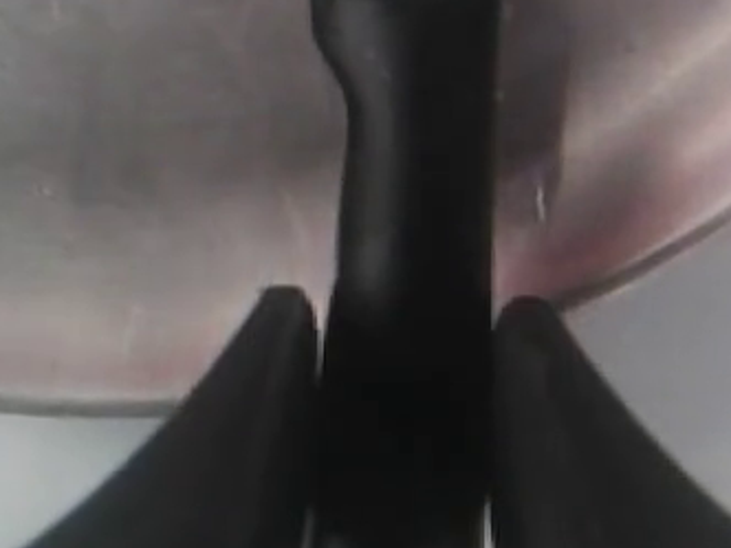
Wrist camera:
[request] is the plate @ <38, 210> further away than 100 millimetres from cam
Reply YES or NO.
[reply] YES
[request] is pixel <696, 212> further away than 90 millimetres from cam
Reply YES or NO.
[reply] YES
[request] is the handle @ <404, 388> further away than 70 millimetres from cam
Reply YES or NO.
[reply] YES
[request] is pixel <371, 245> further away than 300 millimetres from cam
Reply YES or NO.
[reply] NO
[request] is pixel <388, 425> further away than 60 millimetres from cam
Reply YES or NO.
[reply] YES
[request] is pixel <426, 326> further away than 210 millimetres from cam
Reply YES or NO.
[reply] NO
